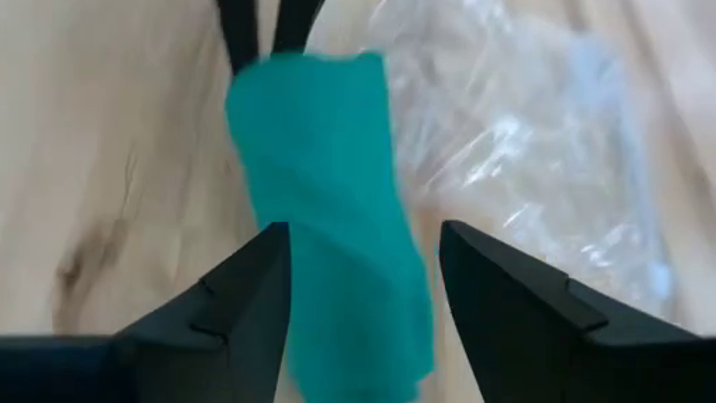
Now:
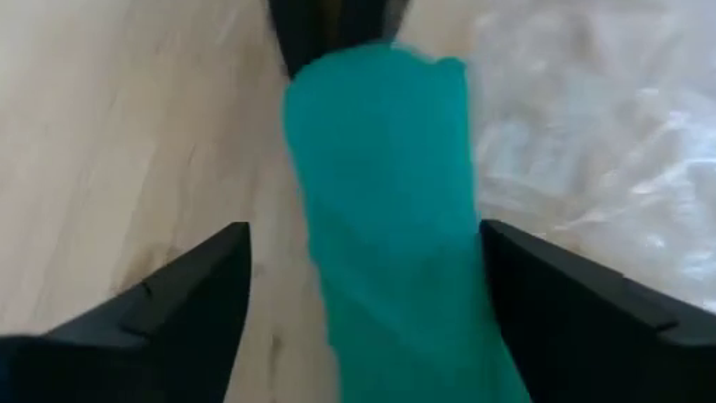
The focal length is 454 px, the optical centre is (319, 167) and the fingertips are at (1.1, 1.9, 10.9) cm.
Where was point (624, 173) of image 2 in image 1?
[463, 157]
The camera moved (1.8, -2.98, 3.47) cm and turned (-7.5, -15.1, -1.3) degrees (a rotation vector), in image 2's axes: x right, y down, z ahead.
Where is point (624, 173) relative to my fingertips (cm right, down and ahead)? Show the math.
In image 1: (463, 157)
Lens distortion: small
Corrected for the turn = (463, 157) rotated by (7.5, 15.1, 1.3) degrees = (614, 97)
Parallax in y = 97 - 173 = -76 px
Pixels from centre = 97 - 167 = -70 px
Depth = (focal length * move down - pixels from centre * move ahead) / parallax = (454 * (-2.98) - (-70) * 3.47) / (-76) = (-1352.92 - (-242.9)) / (-76) = -1110.02 / (-76) = 14.6 cm
Right of the camera = (x - centre x) * depth / focal length = (624 - 319) * 14.6 / 454 = 9.8 cm
Down from the camera = (y - centre y) * depth / focal length = (173 - 167) * 14.6 / 454 = 0.2 cm
Offset = (right, down, depth) - fingertips = (9.8, 0.2, 14.6) - (1.1, 1.9, 10.9) = (8.7, -1.7, 3.7) cm
Between the fingers? no
